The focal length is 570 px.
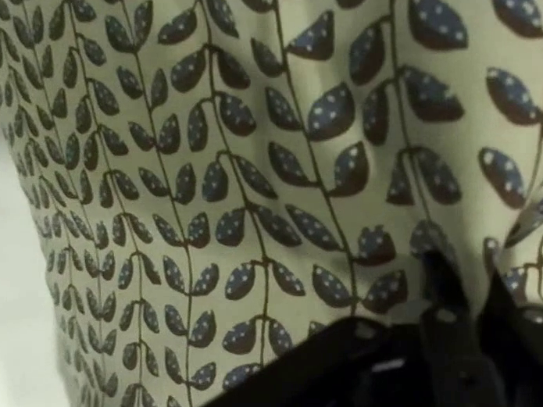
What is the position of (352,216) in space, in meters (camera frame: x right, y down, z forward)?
(0.021, 0.003, 0.145)

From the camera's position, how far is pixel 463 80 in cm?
11.7

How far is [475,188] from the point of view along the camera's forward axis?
0.122 metres

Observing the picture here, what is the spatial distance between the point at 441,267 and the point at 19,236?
322 mm

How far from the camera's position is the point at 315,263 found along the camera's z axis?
0.521ft

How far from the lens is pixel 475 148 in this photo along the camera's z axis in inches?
4.71

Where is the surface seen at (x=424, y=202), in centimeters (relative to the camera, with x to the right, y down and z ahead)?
(3.6, 0.0, 13.0)

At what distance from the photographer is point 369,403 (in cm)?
11.8

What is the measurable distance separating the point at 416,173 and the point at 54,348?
334 millimetres

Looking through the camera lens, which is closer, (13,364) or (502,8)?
(502,8)

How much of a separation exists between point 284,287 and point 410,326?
0.049 m

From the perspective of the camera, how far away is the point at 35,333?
39.0 cm

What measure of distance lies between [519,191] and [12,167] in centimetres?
34.3

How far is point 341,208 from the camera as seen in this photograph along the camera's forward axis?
0.146m

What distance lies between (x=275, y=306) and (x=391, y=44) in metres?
0.084

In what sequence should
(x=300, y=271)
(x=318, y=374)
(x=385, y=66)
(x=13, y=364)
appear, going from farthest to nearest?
(x=13, y=364) > (x=300, y=271) > (x=385, y=66) > (x=318, y=374)

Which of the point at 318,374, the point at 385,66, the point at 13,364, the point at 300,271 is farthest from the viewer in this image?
the point at 13,364

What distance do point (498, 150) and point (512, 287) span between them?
43 millimetres

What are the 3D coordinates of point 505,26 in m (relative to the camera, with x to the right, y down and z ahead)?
(0.048, -0.036, 0.115)

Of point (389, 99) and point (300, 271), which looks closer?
point (389, 99)

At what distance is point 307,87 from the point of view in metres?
0.140

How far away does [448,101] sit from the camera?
11.9cm

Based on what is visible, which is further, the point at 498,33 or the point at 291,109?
the point at 291,109
